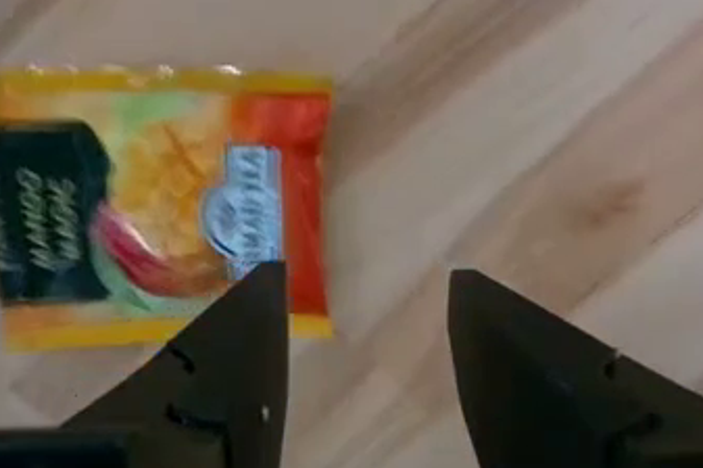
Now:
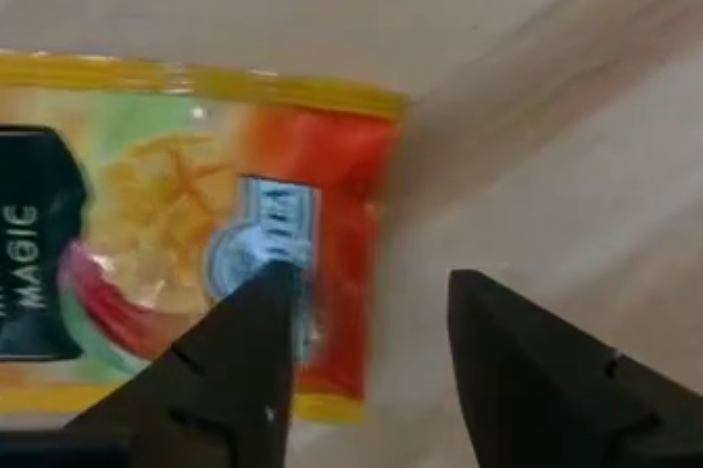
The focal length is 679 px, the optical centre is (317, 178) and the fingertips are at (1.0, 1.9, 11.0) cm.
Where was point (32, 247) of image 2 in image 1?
[72, 213]
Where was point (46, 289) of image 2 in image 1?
[82, 244]
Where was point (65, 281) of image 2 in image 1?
[95, 236]
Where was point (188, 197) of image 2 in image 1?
[183, 165]
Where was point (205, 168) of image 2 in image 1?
[194, 143]
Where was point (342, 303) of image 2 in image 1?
[304, 237]
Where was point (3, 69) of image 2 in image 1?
[46, 81]
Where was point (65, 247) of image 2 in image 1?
[95, 209]
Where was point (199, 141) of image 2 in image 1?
[189, 122]
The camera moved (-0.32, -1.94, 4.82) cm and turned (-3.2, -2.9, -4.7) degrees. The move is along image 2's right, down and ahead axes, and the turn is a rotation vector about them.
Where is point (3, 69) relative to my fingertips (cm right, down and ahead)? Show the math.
Same point in image 1: (46, 81)
Lens distortion: small
Without the rotation = (46, 81) rotated by (3.2, 2.9, 4.7) degrees = (93, 24)
Parallax in x = 93 − 3 = 90 px
Pixels from centre = 93 − 317 = -224 px
Depth = (focal length × move right − pixels from centre × move ahead) ÷ parallax = (679 × (-0.32) − (-224) × 4.82) ÷ 90 = (-217.28 − (-1079.68)) ÷ 90 = 862.4 ÷ 90 = 9.6 cm
Right of the camera = (x − centre x) × depth ÷ focal length = (3 − 317) × 9.6 ÷ 679 = -4.4 cm
Down from the camera = (y − centre y) × depth ÷ focal length = (69 − 178) × 9.6 ÷ 679 = -1.5 cm
Offset = (right, down, depth) − fingertips = (-4.4, -1.5, 9.6) − (1.0, 1.9, 11.0) = (-5.4, -3.4, -1.4) cm
Would closing now pinch that exact spot? no
